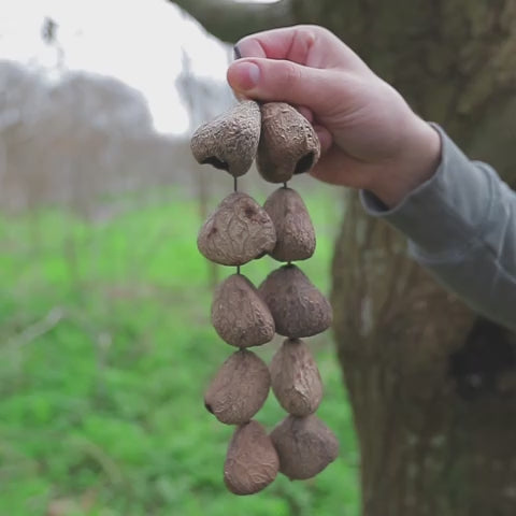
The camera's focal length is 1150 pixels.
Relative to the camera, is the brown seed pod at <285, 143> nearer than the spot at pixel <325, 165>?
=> yes
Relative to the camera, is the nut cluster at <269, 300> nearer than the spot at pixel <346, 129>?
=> yes
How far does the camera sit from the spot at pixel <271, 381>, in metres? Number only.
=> 0.764
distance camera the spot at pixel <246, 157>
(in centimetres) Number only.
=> 72.3
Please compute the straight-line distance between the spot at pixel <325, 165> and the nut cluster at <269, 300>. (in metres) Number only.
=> 0.245
